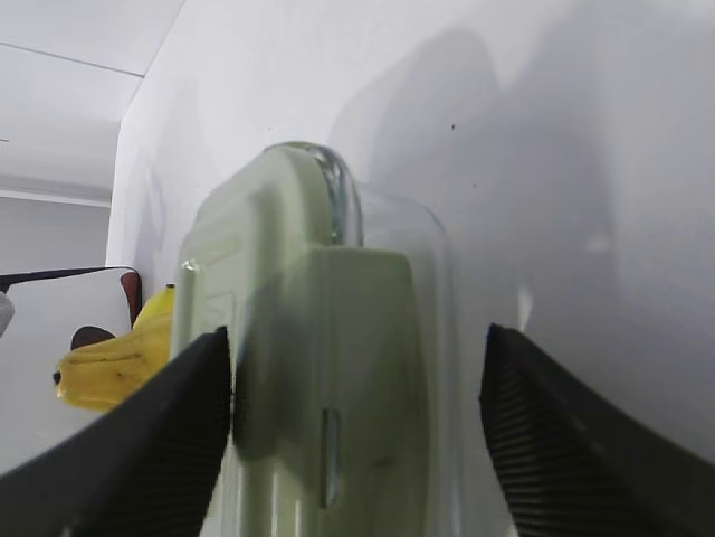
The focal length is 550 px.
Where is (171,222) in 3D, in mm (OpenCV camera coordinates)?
(-168, -23, 490)

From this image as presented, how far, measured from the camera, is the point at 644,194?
0.107 m

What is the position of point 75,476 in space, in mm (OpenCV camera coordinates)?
(-35, 28, 68)

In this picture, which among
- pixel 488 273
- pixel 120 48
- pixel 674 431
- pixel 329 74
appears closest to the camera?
pixel 674 431

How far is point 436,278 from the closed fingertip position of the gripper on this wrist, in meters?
0.049

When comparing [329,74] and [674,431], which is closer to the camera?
[674,431]

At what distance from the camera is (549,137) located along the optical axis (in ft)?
0.424

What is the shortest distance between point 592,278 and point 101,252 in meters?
1.365

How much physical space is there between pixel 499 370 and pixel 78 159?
1185 millimetres

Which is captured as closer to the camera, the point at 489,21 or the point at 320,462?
the point at 320,462

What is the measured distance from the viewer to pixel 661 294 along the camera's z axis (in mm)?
102

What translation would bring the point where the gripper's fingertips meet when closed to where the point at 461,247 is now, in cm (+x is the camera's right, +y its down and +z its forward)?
(2.9, -2.5, 3.0)

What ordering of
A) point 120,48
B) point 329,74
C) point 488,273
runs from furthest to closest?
point 120,48, point 329,74, point 488,273

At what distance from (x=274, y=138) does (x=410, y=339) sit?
19.5 centimetres

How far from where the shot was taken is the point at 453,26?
6.51 inches

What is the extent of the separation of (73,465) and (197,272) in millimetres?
101

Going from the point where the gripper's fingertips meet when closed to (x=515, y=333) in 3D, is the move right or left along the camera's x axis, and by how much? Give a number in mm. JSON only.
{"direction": "right", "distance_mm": 33}

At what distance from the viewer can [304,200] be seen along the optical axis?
4.69 inches

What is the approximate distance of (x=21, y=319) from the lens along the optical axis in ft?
1.615

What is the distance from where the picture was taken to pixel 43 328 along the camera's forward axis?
49.1 cm

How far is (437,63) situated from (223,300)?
9.6cm

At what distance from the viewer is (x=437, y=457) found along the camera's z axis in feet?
0.497

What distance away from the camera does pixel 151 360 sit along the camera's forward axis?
0.878ft

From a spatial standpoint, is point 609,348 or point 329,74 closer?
point 609,348

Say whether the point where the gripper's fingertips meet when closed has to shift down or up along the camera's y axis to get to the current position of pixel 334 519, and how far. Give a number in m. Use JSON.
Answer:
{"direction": "down", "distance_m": 0.026}

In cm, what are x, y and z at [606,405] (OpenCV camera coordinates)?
(3.8, 2.4, 8.6)

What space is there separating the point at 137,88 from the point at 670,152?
78.5 cm
